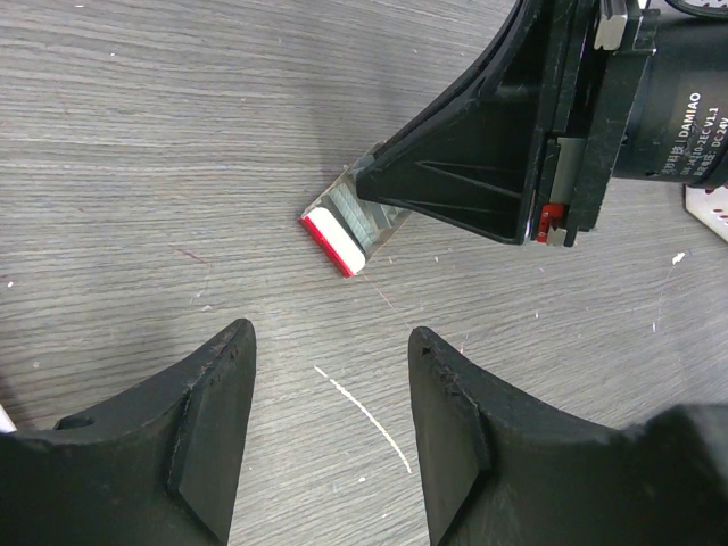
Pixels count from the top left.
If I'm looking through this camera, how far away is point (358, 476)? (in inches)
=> 9.4 inches, roughly.
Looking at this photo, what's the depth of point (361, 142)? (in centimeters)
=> About 27.0 centimeters from the camera.
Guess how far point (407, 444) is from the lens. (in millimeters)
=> It's roughly 259 millimeters from the lens.
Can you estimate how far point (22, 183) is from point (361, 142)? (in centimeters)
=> Looks like 16.2 centimeters.
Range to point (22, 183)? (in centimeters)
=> 17.3 centimeters or so.
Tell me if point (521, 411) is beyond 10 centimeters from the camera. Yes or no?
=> no
